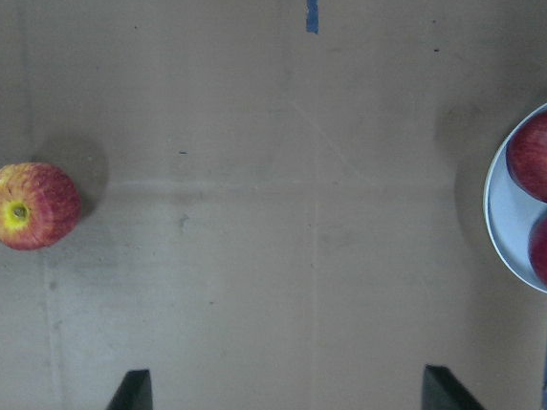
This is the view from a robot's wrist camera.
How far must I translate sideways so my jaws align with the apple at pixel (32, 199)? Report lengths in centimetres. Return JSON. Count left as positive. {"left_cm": 18.1}
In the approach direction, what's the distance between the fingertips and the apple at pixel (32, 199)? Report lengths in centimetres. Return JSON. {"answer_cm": 18.3}
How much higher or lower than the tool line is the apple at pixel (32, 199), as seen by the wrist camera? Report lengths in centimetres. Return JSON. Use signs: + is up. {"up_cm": 5.4}
